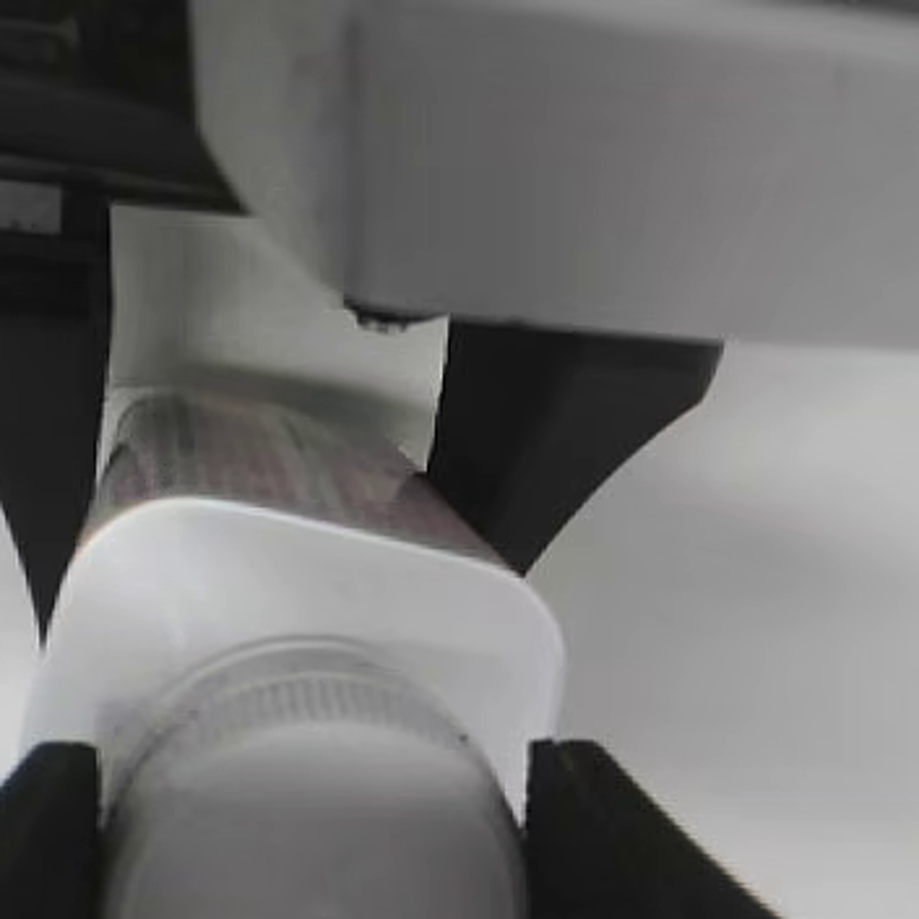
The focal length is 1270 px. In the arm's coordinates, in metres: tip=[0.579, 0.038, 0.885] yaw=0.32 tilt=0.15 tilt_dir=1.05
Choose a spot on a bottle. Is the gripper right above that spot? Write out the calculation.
Bottle: pixel (246, 561)
Spot straight below the gripper: (316, 845)
Error right in the image: about -0.005 m
Error up in the image: about 0.023 m
Image right, in the arm's axes = (cos(yaw), sin(yaw)) = (cos(0.32), sin(0.32)) = (0.949, 0.315)
Image up, in the arm's axes = (-sin(yaw), cos(yaw)) = (-0.315, 0.949)
Move = error right * image right + error up * image up = -0.005 * (0.949, 0.315) + 0.023 * (-0.315, 0.949) = (-0.012, 0.020) m
Target = tip + move = (0.579, 0.038) + (-0.012, 0.020) = (0.567, 0.058) m
Distance to move = sqrt((-0.012)^2 + 0.020^2) = 0.023 m
Lined up (within 0.02 m)? 0.023 >= 0.02, so no
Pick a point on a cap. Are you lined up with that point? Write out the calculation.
Cap: pixel (311, 899)
Spot straight below the gripper: (316, 845)
Error right in the image: about -0.002 m
Error up in the image: about 0.003 m
Image right, in the arm's axes = (cos(yaw), sin(yaw)) = (cos(0.32), sin(0.32)) = (0.949, 0.315)
Image up, in the arm's axes = (-sin(yaw), cos(yaw)) = (-0.315, 0.949)
Move = error right * image right + error up * image up = -0.002 * (0.949, 0.315) + 0.003 * (-0.315, 0.949) = (-0.003, 0.002) m
Target = tip + move = (0.579, 0.038) + (-0.003, 0.002) = (0.576, 0.040) m
Distance to move = sqrt((-0.003)^2 + 0.002^2) = 0.004 m
Lined up (within 0.02 m)? 0.004 < 0.02, so yes
